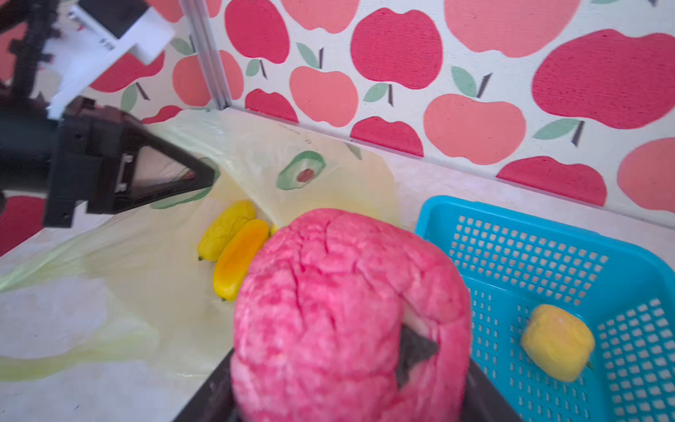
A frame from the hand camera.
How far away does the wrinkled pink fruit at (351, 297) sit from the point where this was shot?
0.074 m
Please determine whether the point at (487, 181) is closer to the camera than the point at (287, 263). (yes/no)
No
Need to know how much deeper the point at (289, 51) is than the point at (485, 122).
0.106 m
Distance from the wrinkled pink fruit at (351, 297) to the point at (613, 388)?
0.410 m
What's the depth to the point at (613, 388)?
0.318 m
